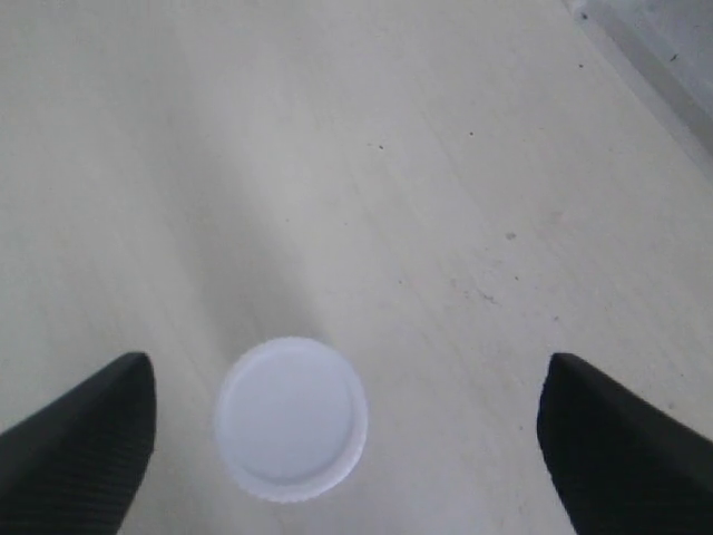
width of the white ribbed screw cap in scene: 1.4 in.
